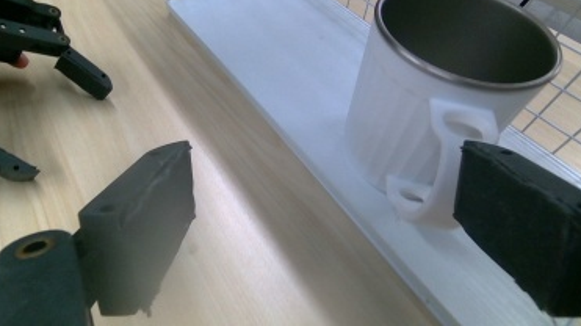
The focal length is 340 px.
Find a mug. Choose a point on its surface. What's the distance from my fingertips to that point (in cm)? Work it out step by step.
Where the fingertips would meet: pixel (320, 157), depth ≈ 11.2 cm
Mug: pixel (461, 60), depth ≈ 20.8 cm
Ahead = object depth − fingertip depth = 20.8 − 11.2 = 9.6 cm
Right of the fingertips ≈ 9.4 cm
Down from the fingertips ≈ -5.4 cm
Straight-line distance = √(ahead² + right² + down²) = √(9.6² + 9.4² + (-5.4)²) = 14.5 cm
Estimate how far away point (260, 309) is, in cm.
18.4
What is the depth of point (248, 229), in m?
0.212
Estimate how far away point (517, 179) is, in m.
0.076
